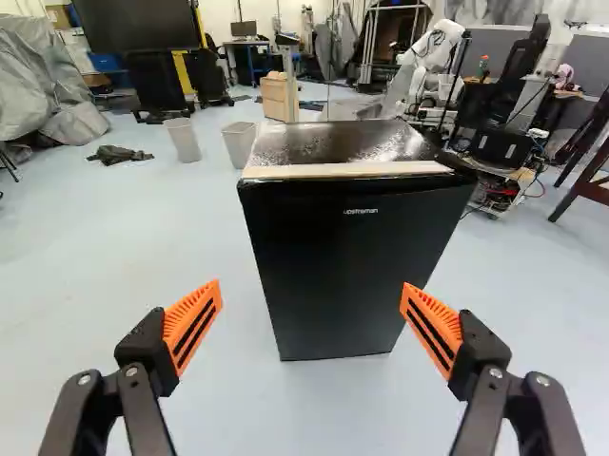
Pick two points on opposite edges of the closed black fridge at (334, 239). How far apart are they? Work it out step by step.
True size: about 46.2 cm
Edges: (251, 241), (450, 238)
Apparent size = sqrt((450 - 251)^2 + (241 - 238)^2) = 199 px
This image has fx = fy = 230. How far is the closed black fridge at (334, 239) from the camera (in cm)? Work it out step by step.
Depth = focal length * true size / apparent size = 230 * 46.2 / 199 = 53.4 cm
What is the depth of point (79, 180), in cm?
218.6
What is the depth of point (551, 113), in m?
2.047
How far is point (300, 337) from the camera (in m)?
0.803
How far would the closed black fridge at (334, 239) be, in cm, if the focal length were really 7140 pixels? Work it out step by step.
Depth = focal length * true size / apparent size = 7140 * 46.2 / 199 = 1657.6 cm
